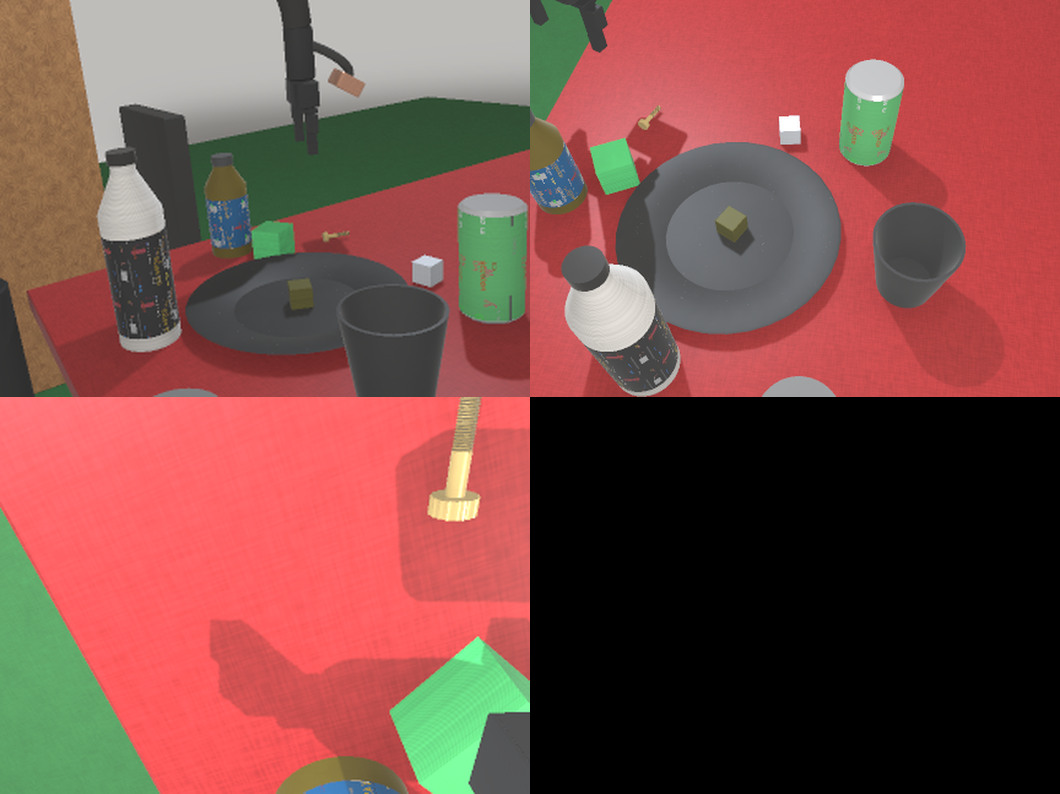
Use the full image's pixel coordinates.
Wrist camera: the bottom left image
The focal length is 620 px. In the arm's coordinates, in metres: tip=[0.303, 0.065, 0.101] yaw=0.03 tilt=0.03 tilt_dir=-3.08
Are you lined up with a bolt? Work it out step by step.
Bolt: pixel (459, 459)
Going straight down, the gripper lands at: (218, 509)
Gap right in the picture ≈ 0.071 m
Gap up in the picture ≈ 0.018 m
Picture right, in the arm's axes = (cos(yaw), sin(yaw)) = (cos(0.03), sin(0.03)) = (1.000, 0.030)
Picture up, in the arm's axes = (-sin(yaw), cos(yaw)) = (-0.030, 1.000)
Move = gap right × picture right + gap up × picture up = 0.071 × (1.000, 0.030) + 0.018 × (-0.030, 1.000) = (0.070, 0.020) m
New position = tip + move = (0.303, 0.065) + (0.070, 0.020) = (0.373, 0.085) m
Length of the move = √(0.070² + 0.020²) = 0.073 m
Lined up (within 0.02 m)? 0.073 ≥ 0.02, so no
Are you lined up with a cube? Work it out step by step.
Cube: pixel (458, 722)
Going straight down, the gripper lands at: (218, 509)
Gap right in the picture ≈ 0.080 m
Gap up in the picture ≈ -0.062 m
Picture right, in the arm's axes = (cos(yaw), sin(yaw)) = (cos(0.03), sin(0.03)) = (1.000, 0.030)
Picture up, in the arm's axes = (-sin(yaw), cos(yaw)) = (-0.030, 1.000)
Move = gap right × picture right + gap up × picture up = 0.080 × (1.000, 0.030) + (-0.062) × (-0.030, 1.000) = (0.082, -0.060) m
New position = tip + move = (0.303, 0.065) + (0.082, -0.060) = (0.385, 0.005) m
Length of the move = √(0.082² + (-0.060)²) = 0.102 m
Lined up (within 0.02 m)? 0.102 ≥ 0.02, so no
